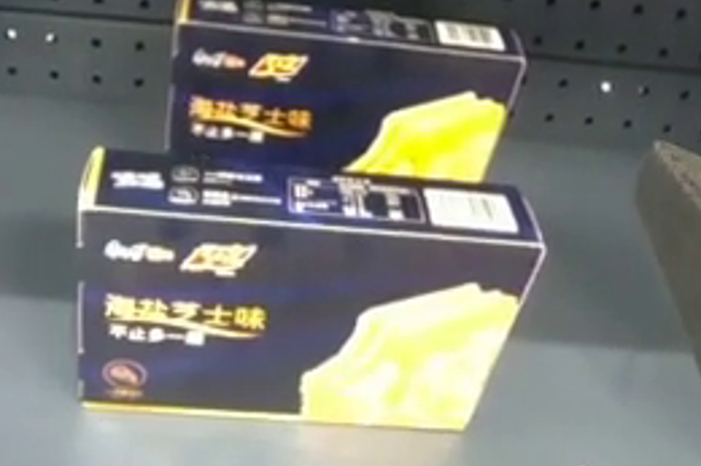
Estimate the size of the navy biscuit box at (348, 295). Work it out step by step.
Real size ≈ 15.8 cm
Opposite edges: (81, 275), (519, 309)
Apparent size = sqrt((519 - 81)^2 + (309 - 275)^2) = 439 px
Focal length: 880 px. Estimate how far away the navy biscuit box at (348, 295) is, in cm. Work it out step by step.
Depth = focal length * real size / apparent size = 880 * 15.8 / 439 = 31.7 cm
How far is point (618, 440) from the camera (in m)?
0.369
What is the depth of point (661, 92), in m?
0.556
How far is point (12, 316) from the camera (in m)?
0.384
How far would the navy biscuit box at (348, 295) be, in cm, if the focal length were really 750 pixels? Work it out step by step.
Depth = focal length * real size / apparent size = 750 * 15.8 / 439 = 27.0 cm
